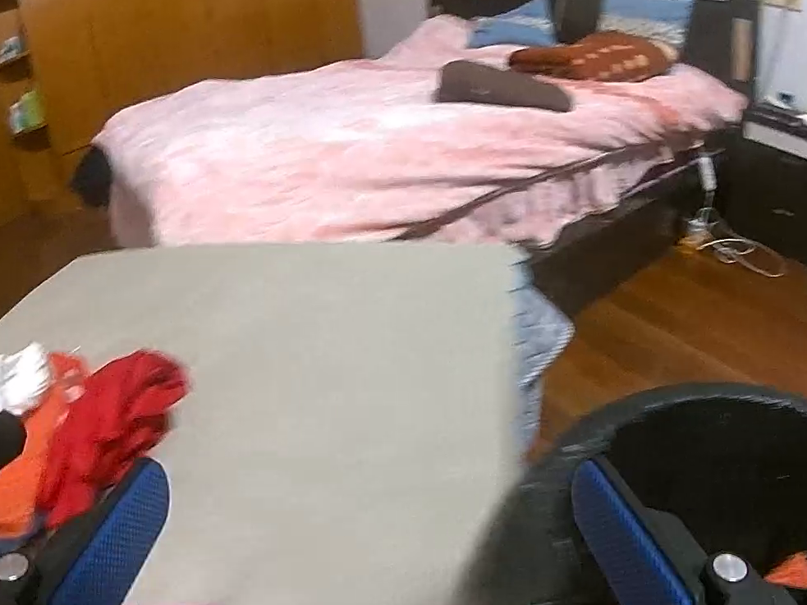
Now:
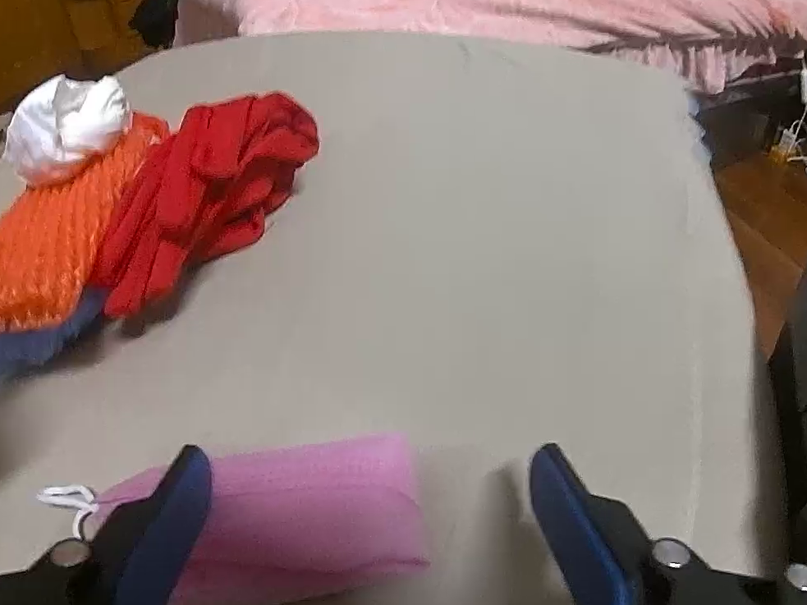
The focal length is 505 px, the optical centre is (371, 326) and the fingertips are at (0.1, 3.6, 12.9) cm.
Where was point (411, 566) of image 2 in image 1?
out of view
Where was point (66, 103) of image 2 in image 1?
[6, 374]
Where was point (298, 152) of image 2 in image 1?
[169, 400]
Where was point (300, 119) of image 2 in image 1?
[170, 372]
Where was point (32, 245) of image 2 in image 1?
out of view
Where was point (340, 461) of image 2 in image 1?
out of view
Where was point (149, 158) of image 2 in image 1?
[65, 415]
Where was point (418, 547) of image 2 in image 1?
out of view
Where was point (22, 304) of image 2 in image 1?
out of view
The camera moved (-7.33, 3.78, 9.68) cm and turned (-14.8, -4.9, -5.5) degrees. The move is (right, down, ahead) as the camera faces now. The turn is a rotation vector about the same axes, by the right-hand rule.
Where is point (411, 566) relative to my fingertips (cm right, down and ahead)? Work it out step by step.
Same point in image 1: out of view, so can't triangulate
Estimated depth ≈ 11.2 cm
Right of the camera ≈ 1.0 cm
Down from the camera ≈ 5.8 cm
From the fingertips = (right, down, depth) - fingertips = (1.0, 5.8, 11.2) - (0.1, 3.6, 12.9) = (0.9, 2.2, -1.7) cm
Between the fingers? maybe
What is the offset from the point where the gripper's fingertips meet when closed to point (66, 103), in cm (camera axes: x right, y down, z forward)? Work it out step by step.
Same point in image 1: (6, 374)
Lens distortion: too large to triangulate
Estimated depth ≈ 17.4 cm
Right of the camera ≈ -13.3 cm
Down from the camera ≈ -9.7 cm
From the fingertips = (right, down, depth) - fingertips = (-13.3, -9.7, 17.4) - (0.1, 3.6, 12.9) = (-13.4, -13.3, 4.5) cm
Between the fingers? no
